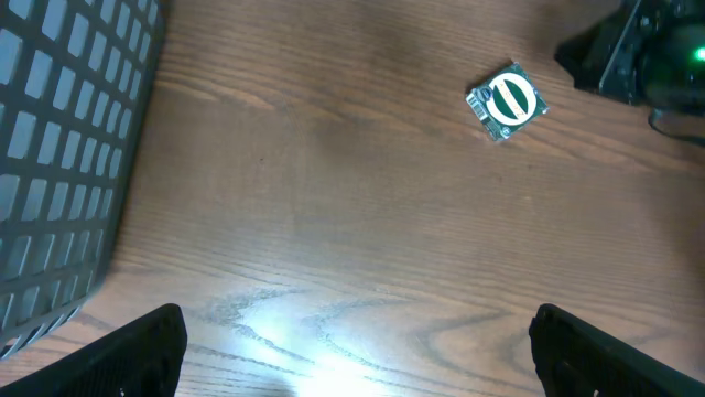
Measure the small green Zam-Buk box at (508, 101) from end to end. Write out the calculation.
Actual size ~ 6.9 cm
Endpoints: (480, 120), (532, 85)
Size in pixels = sqrt((532 - 480)**2 + (120 - 85)**2) = 63 px
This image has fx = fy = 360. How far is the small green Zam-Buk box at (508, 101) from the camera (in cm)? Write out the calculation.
Distance from the camera = focal length * actual size / size in pixels = 360 * 6.9 / 63 = 39.4 cm
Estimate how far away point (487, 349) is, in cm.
38.4
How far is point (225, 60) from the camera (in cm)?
37.8
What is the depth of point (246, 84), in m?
0.378
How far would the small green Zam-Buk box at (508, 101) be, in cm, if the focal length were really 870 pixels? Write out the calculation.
Distance from the camera = focal length * actual size / size in pixels = 870 * 6.9 / 63 = 95.3 cm
